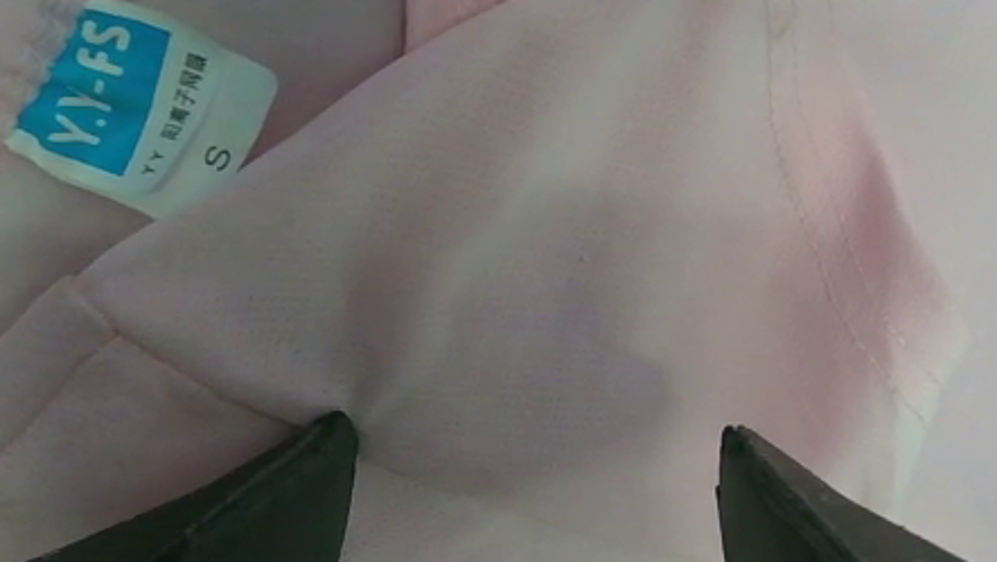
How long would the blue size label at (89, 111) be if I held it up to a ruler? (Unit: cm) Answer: Roughly 2.0 centimetres at its longest.
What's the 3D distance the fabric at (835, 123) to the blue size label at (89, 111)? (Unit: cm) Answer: The distance is about 13.2 centimetres.
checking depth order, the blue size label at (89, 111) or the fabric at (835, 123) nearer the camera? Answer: The blue size label is closest.
